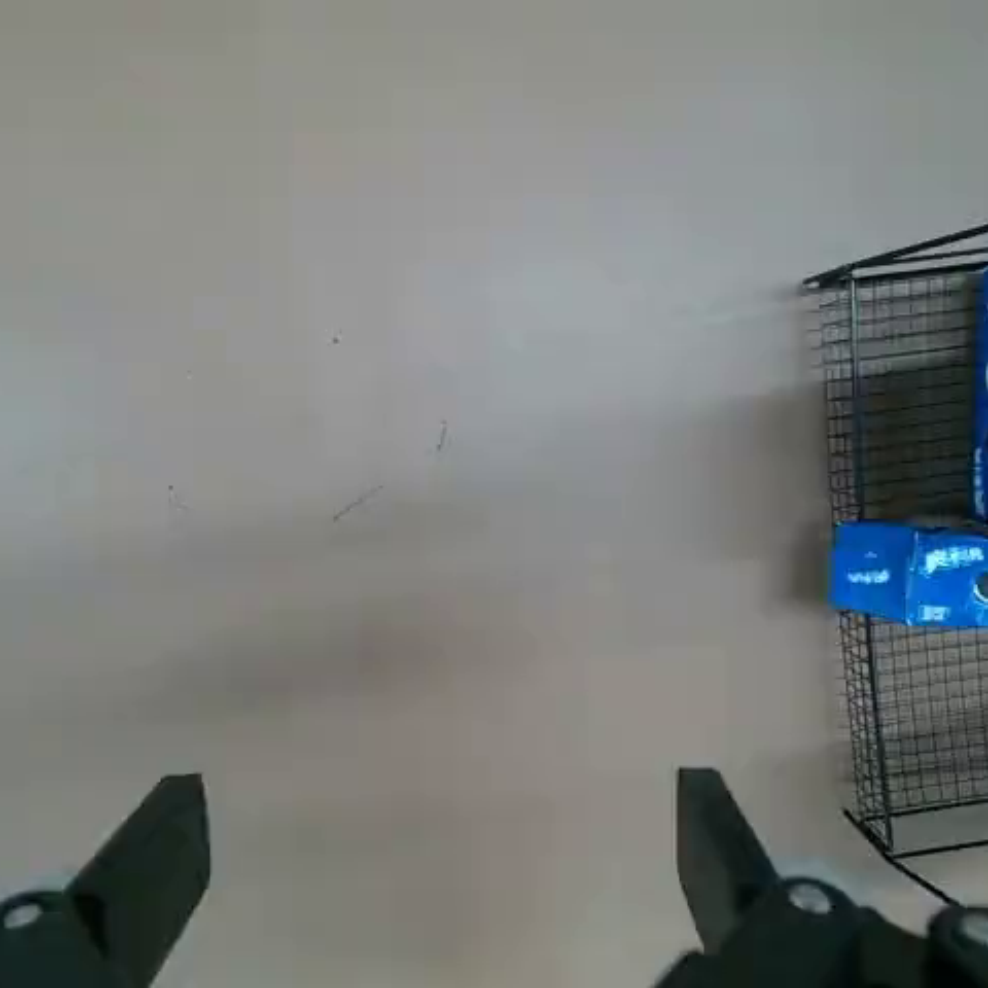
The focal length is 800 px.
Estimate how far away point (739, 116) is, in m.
0.530
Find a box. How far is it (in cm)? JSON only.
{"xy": [908, 575], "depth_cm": 45.0}
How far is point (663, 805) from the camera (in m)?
0.590
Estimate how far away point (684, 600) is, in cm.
57.1
